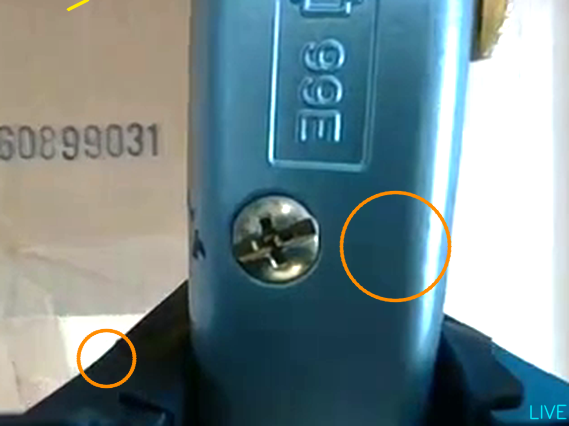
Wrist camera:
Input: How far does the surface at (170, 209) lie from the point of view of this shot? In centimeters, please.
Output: Its depth is about 21.6 centimetres.
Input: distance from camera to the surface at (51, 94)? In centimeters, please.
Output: It's roughly 19.3 centimetres from the lens.
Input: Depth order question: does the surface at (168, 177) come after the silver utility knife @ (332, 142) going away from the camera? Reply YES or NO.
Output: YES
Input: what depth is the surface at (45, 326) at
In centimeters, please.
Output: I'd estimate 21.8 centimetres.
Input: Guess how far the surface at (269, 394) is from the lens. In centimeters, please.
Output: Roughly 6.9 centimetres.
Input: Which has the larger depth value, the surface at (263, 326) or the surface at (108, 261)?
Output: The surface at (108, 261).
